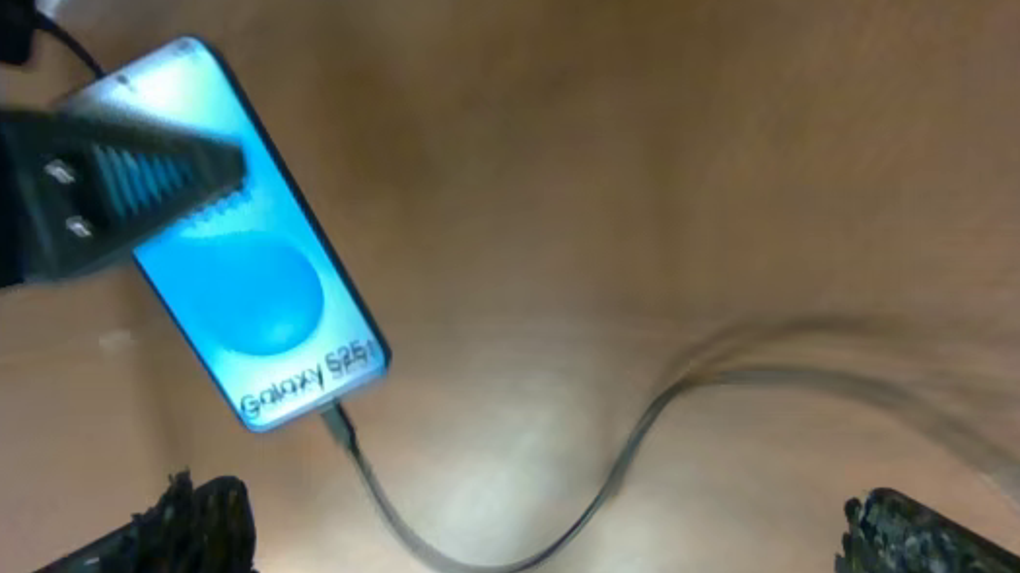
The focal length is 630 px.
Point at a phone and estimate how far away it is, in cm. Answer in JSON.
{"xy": [243, 269], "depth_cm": 25.9}
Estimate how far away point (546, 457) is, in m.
0.37
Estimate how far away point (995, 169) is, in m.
0.20
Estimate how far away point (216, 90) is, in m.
0.24
